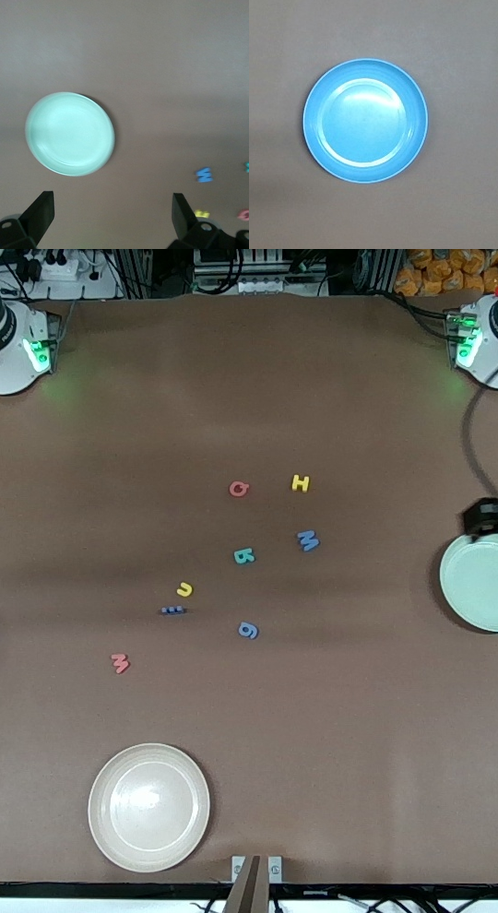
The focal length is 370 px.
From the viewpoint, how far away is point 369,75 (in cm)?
59.6

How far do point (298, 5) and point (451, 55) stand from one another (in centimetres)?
25.6

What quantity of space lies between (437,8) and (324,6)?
0.586 ft

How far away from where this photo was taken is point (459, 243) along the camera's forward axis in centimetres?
64.4

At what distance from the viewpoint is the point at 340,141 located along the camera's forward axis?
0.599 meters

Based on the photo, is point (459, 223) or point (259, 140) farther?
point (459, 223)

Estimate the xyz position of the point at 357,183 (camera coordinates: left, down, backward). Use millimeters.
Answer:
(26, 95, -590)

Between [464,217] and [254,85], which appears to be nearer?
[254,85]

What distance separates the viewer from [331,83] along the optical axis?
0.583 meters

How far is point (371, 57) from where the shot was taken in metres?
0.601

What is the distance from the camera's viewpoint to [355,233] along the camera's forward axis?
61.9 cm

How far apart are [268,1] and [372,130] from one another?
26.2 cm

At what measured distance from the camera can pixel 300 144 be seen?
0.595 meters

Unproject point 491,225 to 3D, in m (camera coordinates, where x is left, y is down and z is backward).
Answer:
(-0.203, 0.176, -0.649)

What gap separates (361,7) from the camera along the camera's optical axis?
1.943ft

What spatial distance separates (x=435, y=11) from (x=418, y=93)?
5.21 inches

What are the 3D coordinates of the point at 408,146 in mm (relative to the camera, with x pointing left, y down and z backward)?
(-55, 37, -607)

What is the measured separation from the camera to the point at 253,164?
587 millimetres

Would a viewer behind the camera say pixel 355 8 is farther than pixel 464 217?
No

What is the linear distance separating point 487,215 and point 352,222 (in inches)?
9.15

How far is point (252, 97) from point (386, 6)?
257 mm
